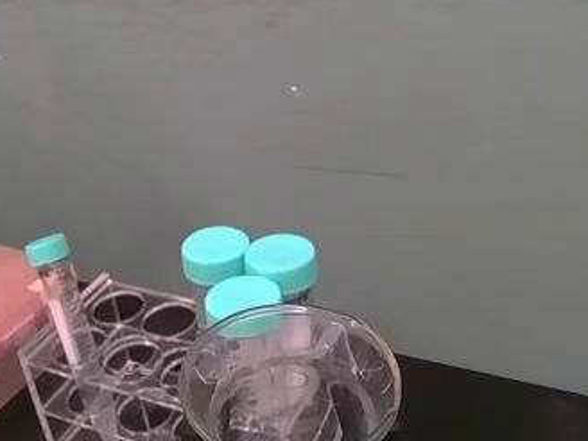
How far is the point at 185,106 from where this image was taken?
779 mm

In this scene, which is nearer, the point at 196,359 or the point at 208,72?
the point at 196,359

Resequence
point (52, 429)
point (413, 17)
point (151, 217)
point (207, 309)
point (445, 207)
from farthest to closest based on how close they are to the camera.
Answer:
point (151, 217), point (445, 207), point (413, 17), point (52, 429), point (207, 309)

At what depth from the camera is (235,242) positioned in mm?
347

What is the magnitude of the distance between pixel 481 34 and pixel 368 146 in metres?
0.160

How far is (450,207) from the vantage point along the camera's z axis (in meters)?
0.714

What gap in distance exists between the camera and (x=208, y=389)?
0.491ft

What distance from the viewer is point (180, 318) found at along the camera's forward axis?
1.531ft

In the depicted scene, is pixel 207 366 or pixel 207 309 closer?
pixel 207 366

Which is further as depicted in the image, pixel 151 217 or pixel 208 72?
pixel 151 217

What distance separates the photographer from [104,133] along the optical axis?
0.852m

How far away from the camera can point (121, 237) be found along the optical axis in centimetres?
94.0

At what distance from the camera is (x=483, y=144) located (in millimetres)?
665

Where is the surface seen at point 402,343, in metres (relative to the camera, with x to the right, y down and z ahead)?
(0.122, 0.138, 0.834)

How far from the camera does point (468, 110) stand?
0.653 m

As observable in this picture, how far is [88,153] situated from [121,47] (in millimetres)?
168

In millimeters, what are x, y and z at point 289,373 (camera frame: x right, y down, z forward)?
(-1, 33, 156)

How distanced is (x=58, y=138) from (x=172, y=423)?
23.55 inches

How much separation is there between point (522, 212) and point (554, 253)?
0.168ft

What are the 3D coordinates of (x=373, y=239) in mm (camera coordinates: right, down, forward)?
(84, 19, 773)

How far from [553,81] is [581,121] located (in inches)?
1.68

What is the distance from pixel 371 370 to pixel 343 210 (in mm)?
621

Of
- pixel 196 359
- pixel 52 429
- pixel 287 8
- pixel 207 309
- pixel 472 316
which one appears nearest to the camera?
pixel 196 359
